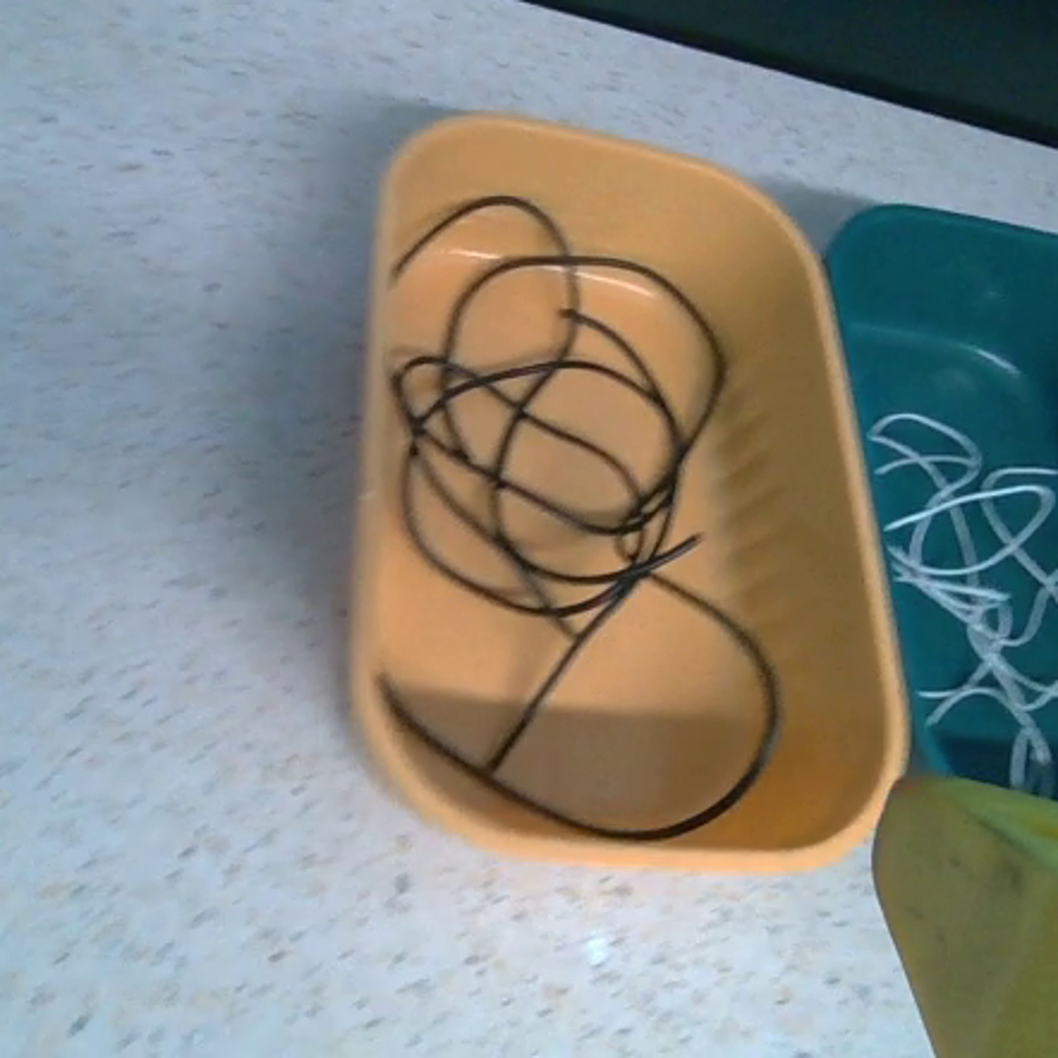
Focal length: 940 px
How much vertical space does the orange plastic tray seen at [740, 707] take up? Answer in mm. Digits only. 66
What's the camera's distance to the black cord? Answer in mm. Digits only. 344
